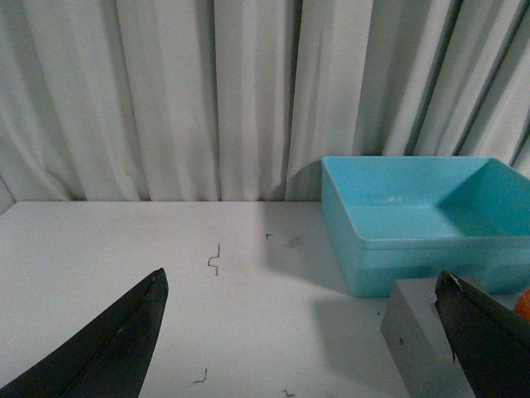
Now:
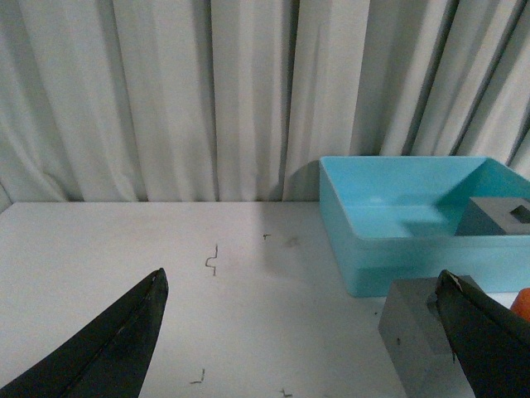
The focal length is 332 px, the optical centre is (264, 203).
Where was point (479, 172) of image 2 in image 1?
[482, 173]
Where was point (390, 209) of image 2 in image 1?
[392, 209]
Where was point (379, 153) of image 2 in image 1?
[382, 154]
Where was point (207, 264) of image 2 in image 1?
[209, 264]
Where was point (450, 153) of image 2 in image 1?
[453, 154]
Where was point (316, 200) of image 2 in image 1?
[318, 200]
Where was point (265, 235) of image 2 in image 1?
[267, 235]
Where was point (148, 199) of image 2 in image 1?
[150, 198]
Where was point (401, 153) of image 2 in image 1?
[403, 154]
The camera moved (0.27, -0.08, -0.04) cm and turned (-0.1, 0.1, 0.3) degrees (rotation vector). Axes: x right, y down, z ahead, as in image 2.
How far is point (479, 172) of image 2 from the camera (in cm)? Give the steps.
Match in image 1: (482, 173)
Lens distortion: small
Without the rotation = (482, 173) rotated by (0.1, -0.1, -0.3) degrees = (481, 171)
Disparity in x = 481 − 479 = 2 px, too small to triangulate
Depth by eye ≈ 59.6 cm
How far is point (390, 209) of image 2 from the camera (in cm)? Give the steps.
Match in image 1: (392, 209)
Lens distortion: small
Without the rotation = (392, 209) rotated by (0.1, -0.1, -0.3) degrees = (391, 208)
Disparity in x = 391 − 390 = 1 px, too small to triangulate
Depth by eye ≈ 61.8 cm
